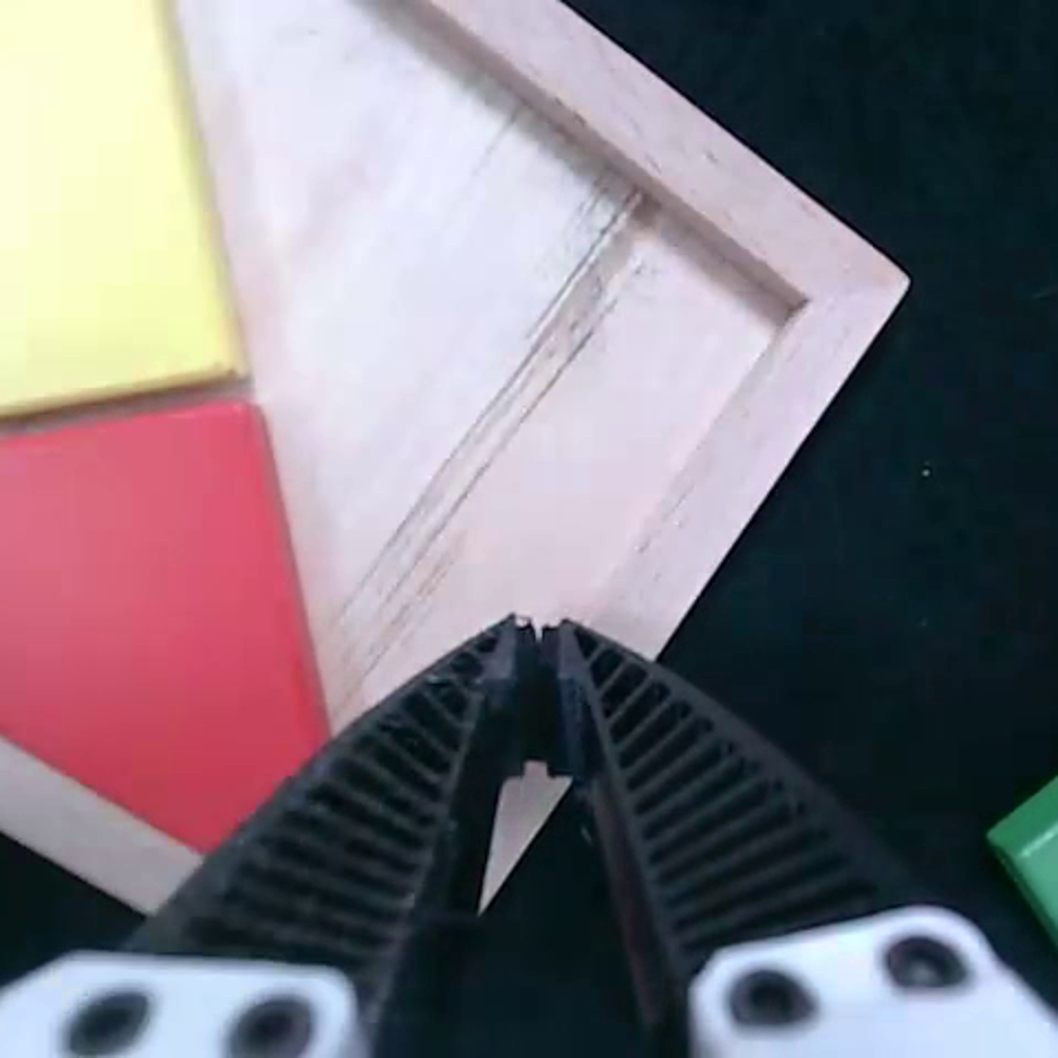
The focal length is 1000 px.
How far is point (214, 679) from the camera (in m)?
0.12
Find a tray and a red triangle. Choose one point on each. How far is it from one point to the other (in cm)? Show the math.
Tray: at (585, 331), depth ≈ 13.5 cm
Red triangle: at (100, 598), depth ≈ 12.2 cm
Offset across the image ≈ 6.8 cm
Depth offset = 13.5 - 12.2 = 1.3 cm
Distance = √(offset across the image² + depth offset²) = √(6.8² + 1.3²) = 6.9 cm
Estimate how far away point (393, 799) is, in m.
0.10
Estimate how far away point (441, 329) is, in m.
0.14
